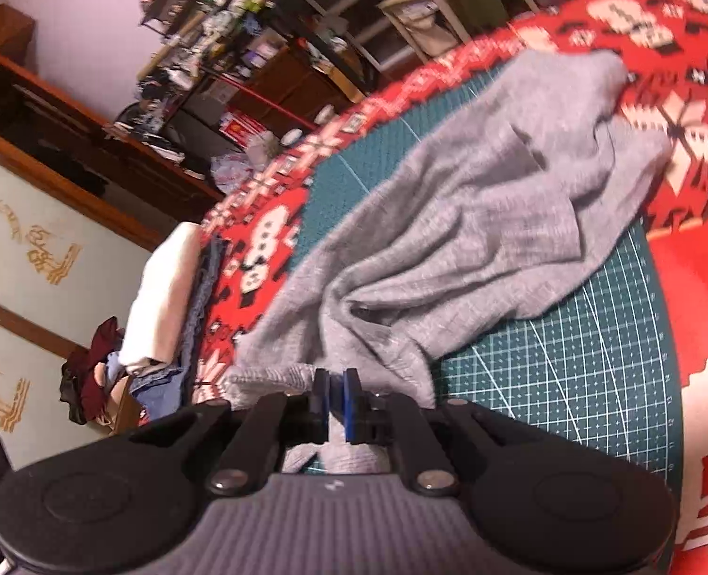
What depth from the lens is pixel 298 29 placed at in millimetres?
1214

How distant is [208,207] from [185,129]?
25.29 inches

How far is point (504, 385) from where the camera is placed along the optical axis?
0.163 metres

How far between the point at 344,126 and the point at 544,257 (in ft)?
1.158

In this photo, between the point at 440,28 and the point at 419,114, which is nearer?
the point at 419,114

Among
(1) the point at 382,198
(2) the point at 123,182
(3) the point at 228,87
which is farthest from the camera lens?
(2) the point at 123,182

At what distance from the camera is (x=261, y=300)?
0.365 meters

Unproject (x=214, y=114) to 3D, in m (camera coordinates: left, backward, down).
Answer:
(0.967, -2.126, -1.228)

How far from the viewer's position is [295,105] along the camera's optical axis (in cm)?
168.2

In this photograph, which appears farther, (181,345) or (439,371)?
(181,345)

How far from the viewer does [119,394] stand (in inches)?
41.24

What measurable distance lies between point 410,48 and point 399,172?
1.782 metres

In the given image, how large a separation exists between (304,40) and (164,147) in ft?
3.455

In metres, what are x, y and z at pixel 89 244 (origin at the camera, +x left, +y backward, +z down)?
(1.379, -1.452, -0.232)

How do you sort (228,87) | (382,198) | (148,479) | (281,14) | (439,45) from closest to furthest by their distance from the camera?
(148,479)
(382,198)
(281,14)
(439,45)
(228,87)

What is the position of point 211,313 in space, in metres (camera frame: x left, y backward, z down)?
(0.188, -0.437, 0.034)

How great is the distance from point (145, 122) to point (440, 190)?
235.4cm

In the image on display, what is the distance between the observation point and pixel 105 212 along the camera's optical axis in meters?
1.523

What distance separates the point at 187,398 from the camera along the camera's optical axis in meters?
0.372

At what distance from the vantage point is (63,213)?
4.464ft

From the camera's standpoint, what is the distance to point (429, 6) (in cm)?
119.5

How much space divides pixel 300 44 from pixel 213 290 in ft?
5.287

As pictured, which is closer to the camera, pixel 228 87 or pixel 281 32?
pixel 281 32
